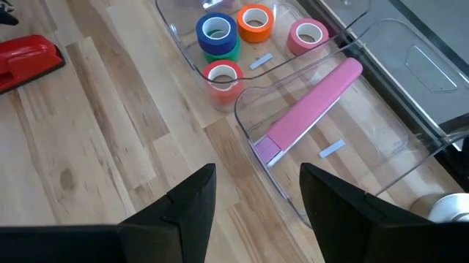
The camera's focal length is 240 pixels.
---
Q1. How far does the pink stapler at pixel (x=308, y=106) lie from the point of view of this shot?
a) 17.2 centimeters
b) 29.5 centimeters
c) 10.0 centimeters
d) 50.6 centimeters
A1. b

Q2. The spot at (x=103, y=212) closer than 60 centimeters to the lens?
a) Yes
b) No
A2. a

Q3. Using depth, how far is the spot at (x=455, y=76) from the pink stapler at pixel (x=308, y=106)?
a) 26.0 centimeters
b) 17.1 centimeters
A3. b

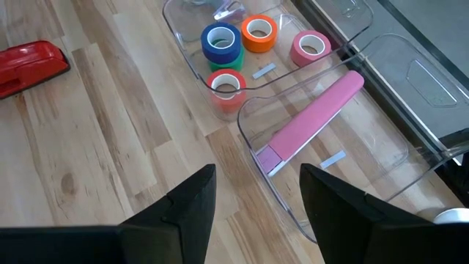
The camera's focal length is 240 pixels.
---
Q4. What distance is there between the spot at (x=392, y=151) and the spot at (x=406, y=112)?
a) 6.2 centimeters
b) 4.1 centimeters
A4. a

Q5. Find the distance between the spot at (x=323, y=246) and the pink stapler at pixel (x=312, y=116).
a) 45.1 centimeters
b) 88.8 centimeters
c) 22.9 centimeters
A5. c

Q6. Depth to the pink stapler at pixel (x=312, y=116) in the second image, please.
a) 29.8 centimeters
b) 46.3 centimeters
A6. a

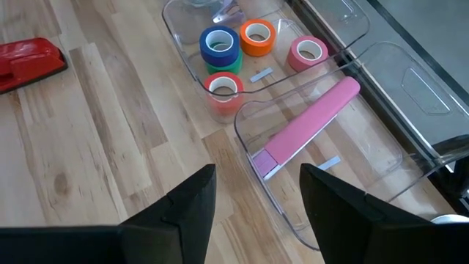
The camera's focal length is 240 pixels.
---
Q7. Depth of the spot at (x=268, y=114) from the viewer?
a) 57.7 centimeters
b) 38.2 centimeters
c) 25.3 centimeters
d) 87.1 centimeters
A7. b

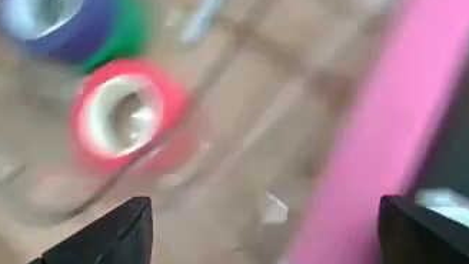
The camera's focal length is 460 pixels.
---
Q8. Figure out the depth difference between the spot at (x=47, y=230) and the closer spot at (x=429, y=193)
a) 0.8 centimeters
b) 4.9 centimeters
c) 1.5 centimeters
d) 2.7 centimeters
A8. b

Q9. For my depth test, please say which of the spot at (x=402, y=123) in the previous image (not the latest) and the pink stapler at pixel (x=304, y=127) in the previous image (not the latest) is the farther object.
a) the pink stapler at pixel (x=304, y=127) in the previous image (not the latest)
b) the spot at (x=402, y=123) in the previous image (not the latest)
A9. b

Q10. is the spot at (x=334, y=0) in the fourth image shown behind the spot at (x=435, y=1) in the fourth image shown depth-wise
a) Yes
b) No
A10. a

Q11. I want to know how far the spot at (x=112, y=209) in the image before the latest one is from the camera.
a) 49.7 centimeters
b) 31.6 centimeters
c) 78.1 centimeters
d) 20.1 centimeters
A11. b

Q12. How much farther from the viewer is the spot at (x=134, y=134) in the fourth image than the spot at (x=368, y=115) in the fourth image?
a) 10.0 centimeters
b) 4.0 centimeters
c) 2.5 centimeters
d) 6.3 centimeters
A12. a

